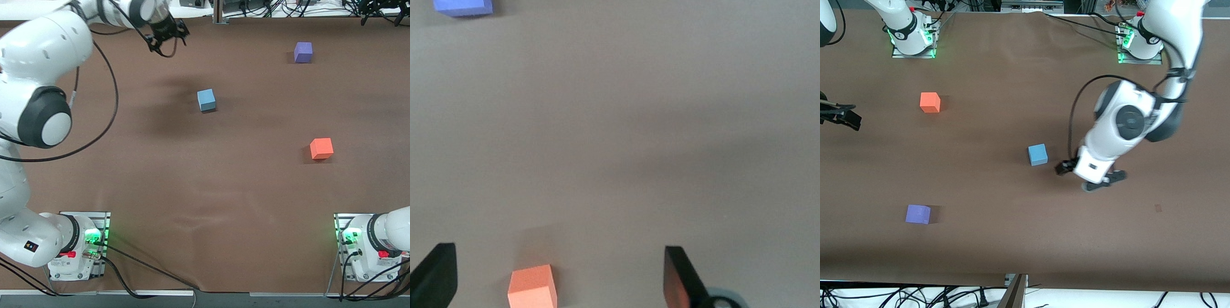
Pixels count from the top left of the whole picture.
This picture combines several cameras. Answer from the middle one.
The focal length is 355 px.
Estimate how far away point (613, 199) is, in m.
0.550
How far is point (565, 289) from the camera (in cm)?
57.2
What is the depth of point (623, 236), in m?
0.563
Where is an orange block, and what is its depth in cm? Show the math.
Pixel: (533, 298)
Edges: (508, 303), (556, 293)
Size in pixels = sqrt((556 - 508)**2 + (303 - 293)**2) = 49 px
Actual size ~ 7.0 cm
Depth = focal length * actual size / size in pixels = 355 * 7.0 / 49 = 50.7 cm
